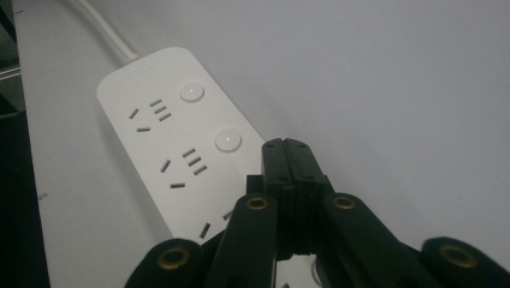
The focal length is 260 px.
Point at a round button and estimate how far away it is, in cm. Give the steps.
Pixel: (229, 141)
Edge pixels: (215, 140), (241, 140)
Size in the image = 241 − 215 = 26 px
Physical size ≈ 1.4 cm
Depth = focal length × physical size / size in the image = 260 × 1.4 / 26 = 14.0 cm
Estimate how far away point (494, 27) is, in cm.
24.5
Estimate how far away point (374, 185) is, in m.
0.172
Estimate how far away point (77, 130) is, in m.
0.186
